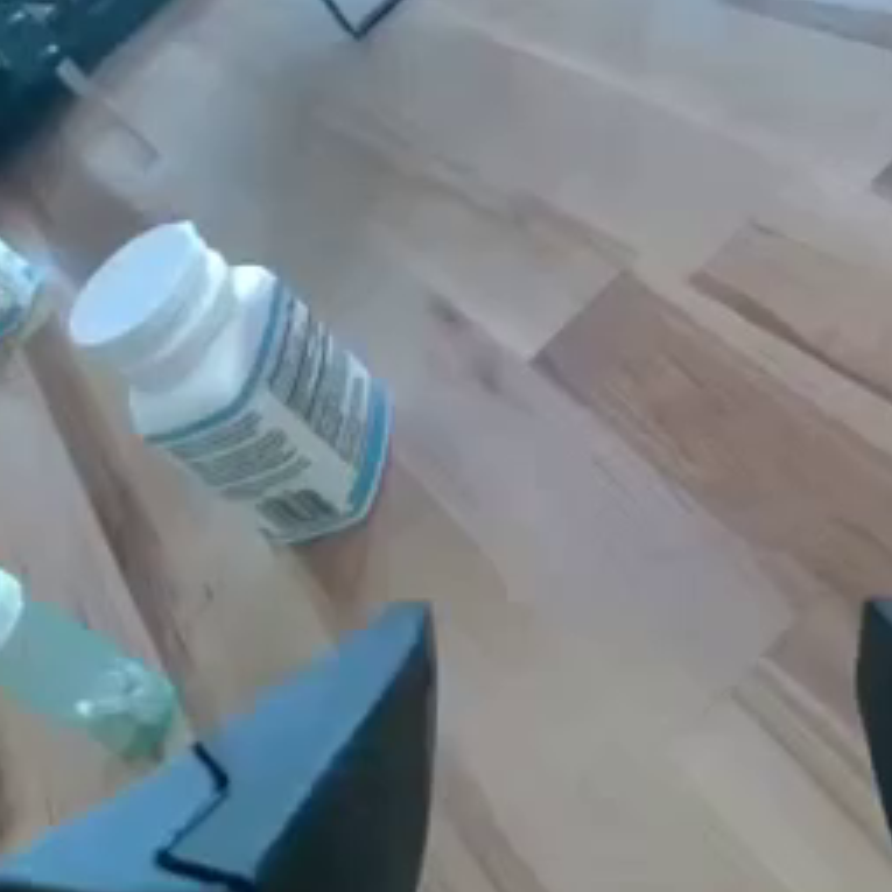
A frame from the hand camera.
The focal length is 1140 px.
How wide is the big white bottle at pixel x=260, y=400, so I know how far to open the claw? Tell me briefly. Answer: 2.0 inches, roughly.
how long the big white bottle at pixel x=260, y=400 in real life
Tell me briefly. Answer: I'd guess 3.7 inches.
